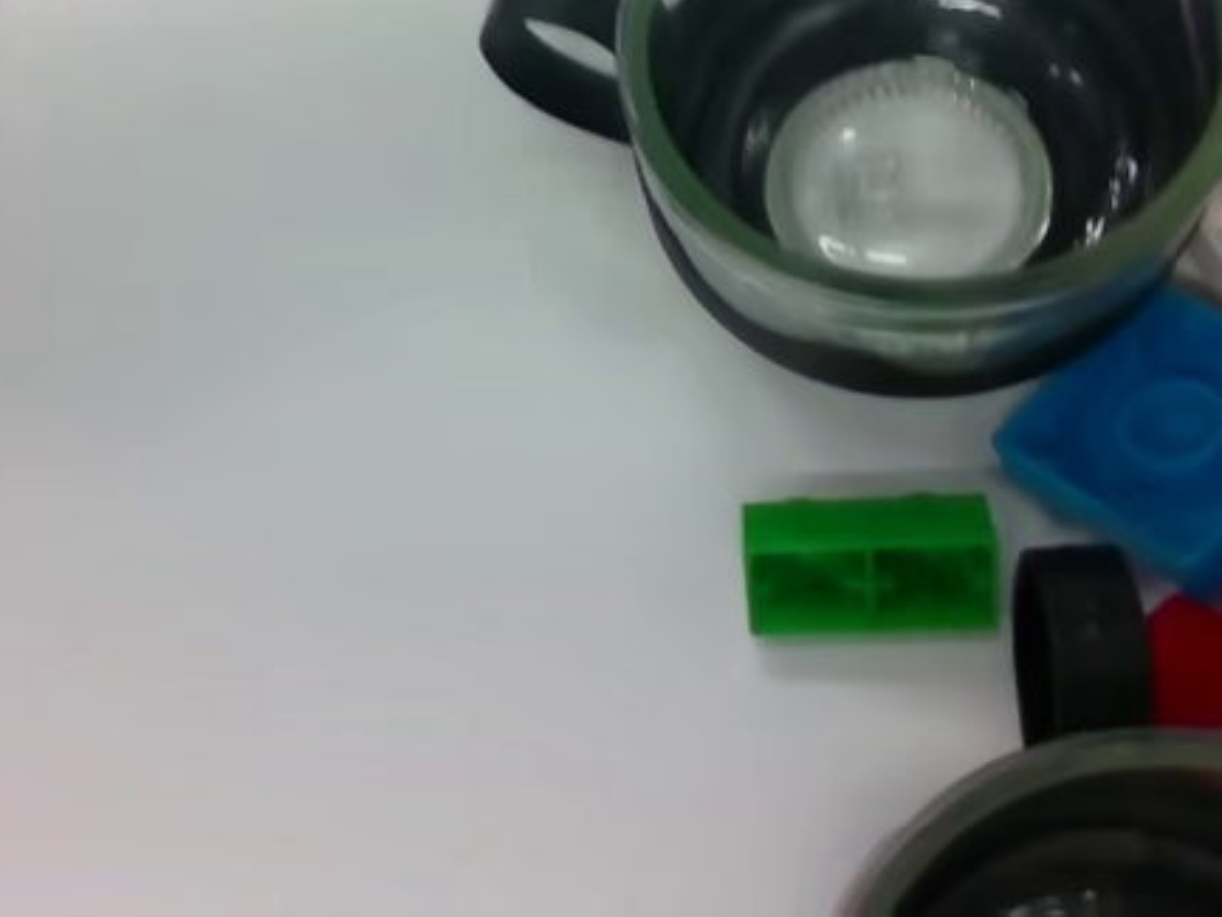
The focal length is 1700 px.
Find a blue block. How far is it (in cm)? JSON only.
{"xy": [1172, 438], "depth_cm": 22.3}
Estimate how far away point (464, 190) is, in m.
0.27
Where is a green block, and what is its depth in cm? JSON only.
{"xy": [867, 568], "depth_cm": 22.3}
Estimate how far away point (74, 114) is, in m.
0.29
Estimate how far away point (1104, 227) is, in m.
0.23
